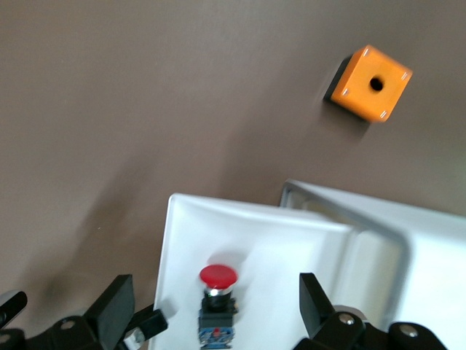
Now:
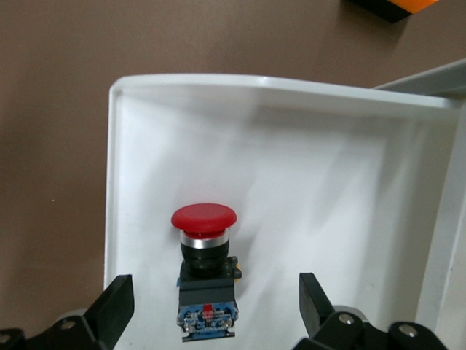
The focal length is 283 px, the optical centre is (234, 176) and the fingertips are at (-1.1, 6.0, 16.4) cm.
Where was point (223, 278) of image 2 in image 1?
[227, 312]
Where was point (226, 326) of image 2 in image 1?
[226, 341]
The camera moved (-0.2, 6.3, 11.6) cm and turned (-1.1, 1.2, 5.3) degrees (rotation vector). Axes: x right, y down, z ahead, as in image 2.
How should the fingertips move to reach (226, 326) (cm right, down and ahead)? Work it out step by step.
Match in image 1: (226, 341)
Lens distortion: small
Corrected for the turn = (226, 341) rotated by (1.1, -1.2, -5.3) degrees = (235, 334)
Shift in x = 235 - 226 = 9 px, too small to triangulate
Depth ≈ 16.0 cm
Right of the camera = (x - centre x) · depth / focal length = (226 - 234) · 16.0 / 283 = -0.5 cm
Down from the camera = (y - centre y) · depth / focal length = (326 - 176) · 16.0 / 283 = 8.5 cm
From the fingertips = (right, down, depth) - fingertips = (-0.5, 8.5, 16.0) - (-1.1, 6.0, 16.4) = (0.6, 2.5, -0.4) cm
Between the fingers? no
